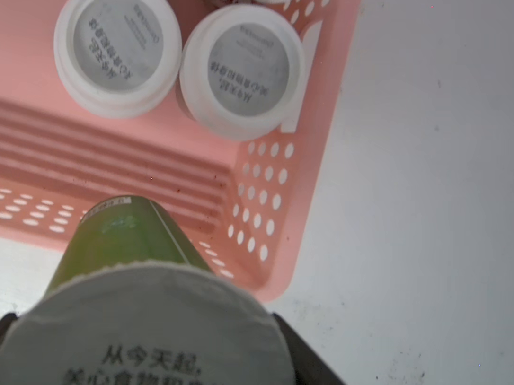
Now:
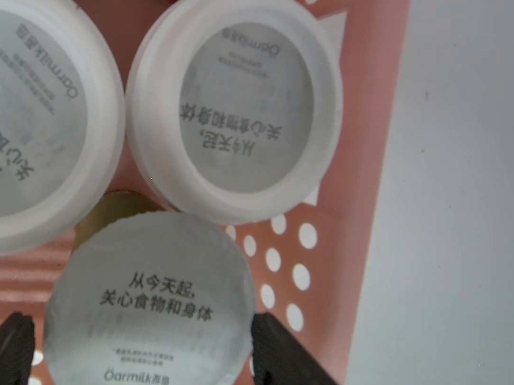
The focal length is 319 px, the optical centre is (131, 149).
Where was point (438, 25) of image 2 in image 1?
[433, 31]
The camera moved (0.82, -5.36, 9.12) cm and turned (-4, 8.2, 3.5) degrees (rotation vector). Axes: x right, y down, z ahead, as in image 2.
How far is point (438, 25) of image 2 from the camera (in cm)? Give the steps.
Match in image 1: (433, 31)
Lens distortion: small, but non-square pixels can throw off triangulation
Depth ~ 21.8 cm
